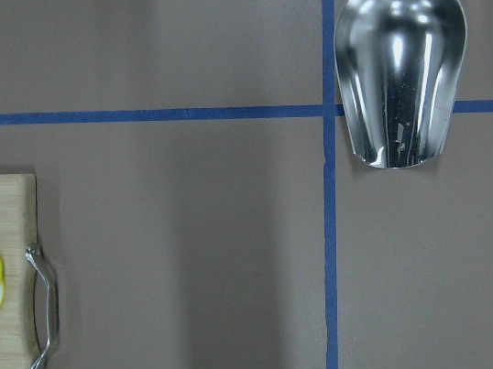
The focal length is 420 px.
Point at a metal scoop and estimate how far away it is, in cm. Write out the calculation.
Location: (399, 67)
Edge pixels: (335, 58), (463, 58)
Span in the image = 463 - 335 = 128 px
Actual span ≈ 9.5 cm
Depth = focal length · actual span / span in the image = 420 · 9.5 / 128 = 31.2 cm
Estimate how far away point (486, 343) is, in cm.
35.1
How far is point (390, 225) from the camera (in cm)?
35.6
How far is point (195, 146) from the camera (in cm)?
36.7
